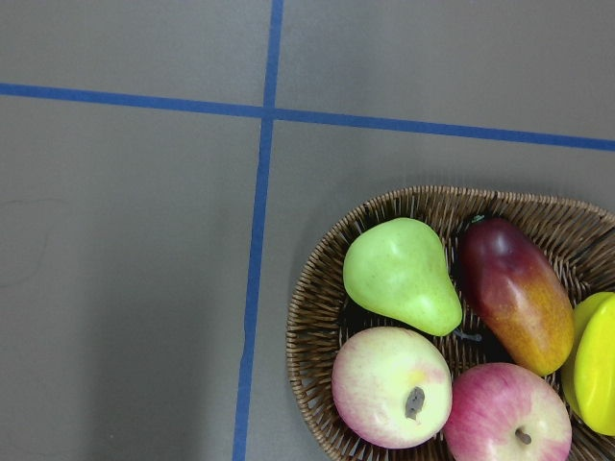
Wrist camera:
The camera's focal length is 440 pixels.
Using depth, how far is the surface at (303, 180) from the surface at (259, 220)? I need it in cm.
Answer:
approx. 5.0 centimeters
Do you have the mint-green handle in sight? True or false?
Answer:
false
What's the depth to the wicker basket at (312, 331)? I need it in cm.
Answer:
approx. 33.5 centimeters
